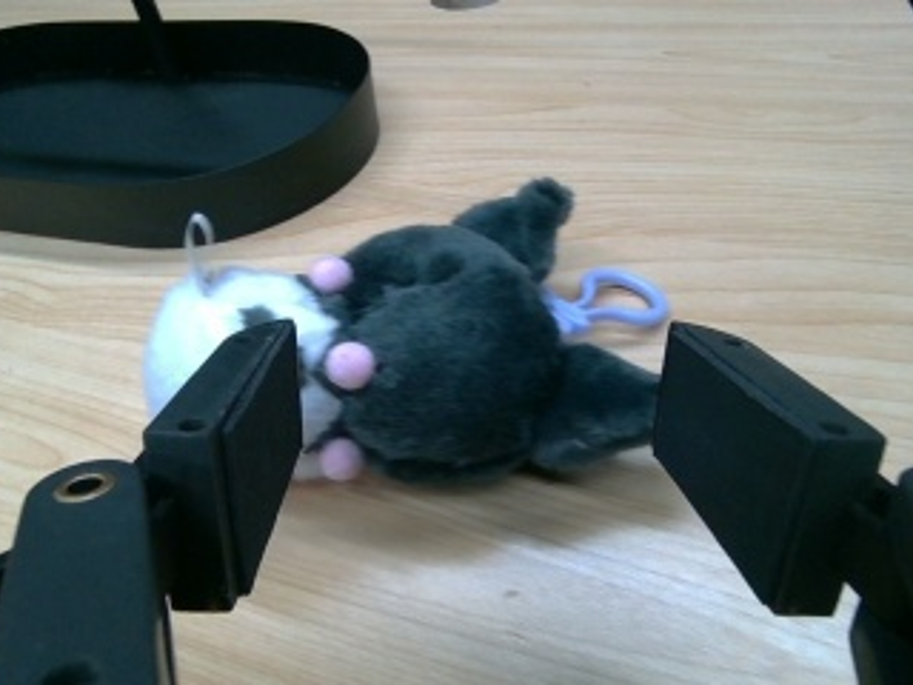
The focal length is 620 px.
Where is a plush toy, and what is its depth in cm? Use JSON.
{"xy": [455, 395], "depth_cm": 13.7}
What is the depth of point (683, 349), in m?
0.093
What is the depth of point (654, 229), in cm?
22.2
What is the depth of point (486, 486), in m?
0.159
